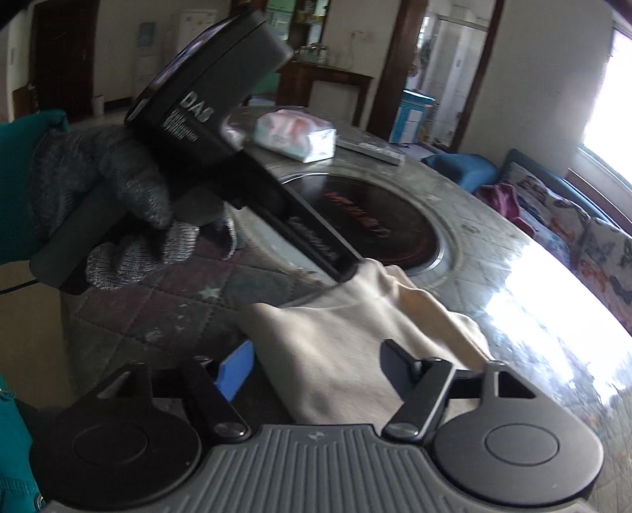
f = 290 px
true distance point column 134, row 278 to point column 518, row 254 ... 19.5 inches
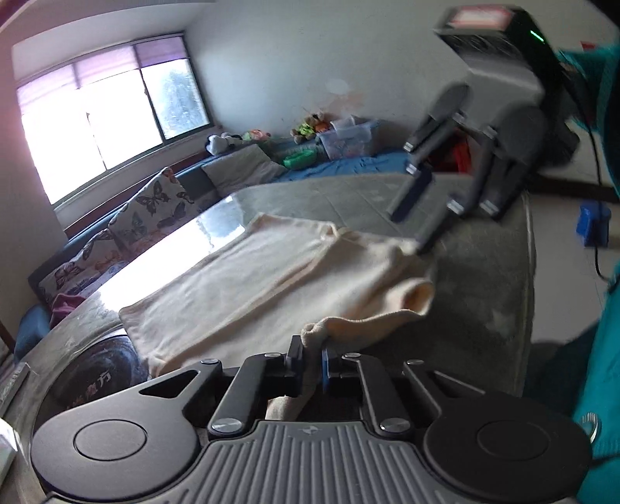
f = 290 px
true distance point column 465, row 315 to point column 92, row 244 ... 73.8 inches
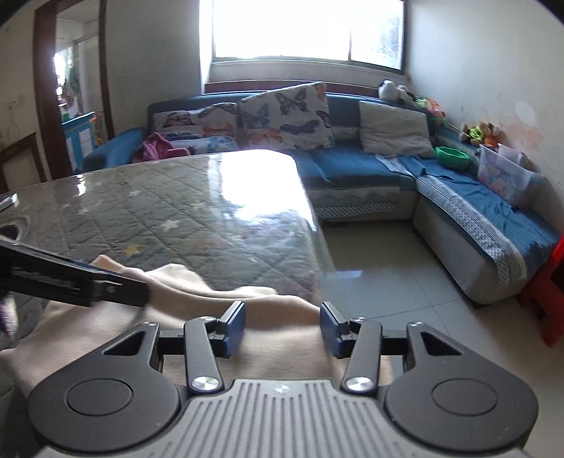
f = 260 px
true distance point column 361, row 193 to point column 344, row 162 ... 9.2 inches
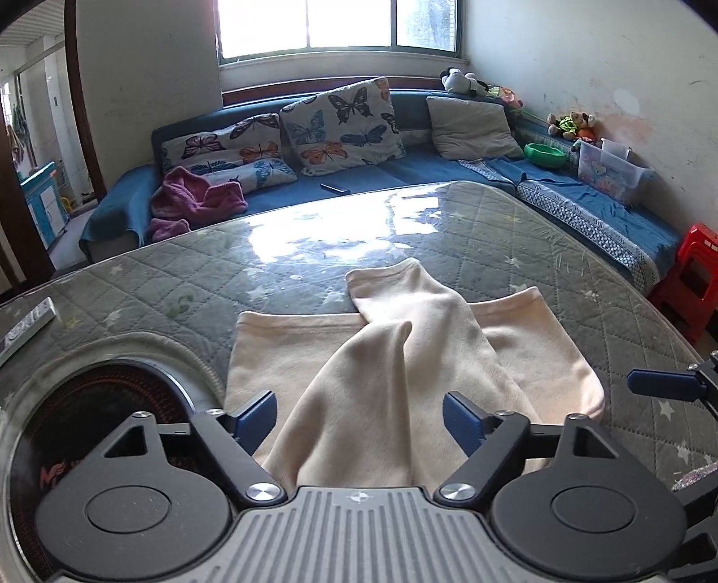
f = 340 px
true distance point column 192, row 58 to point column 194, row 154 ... 22.5 inches
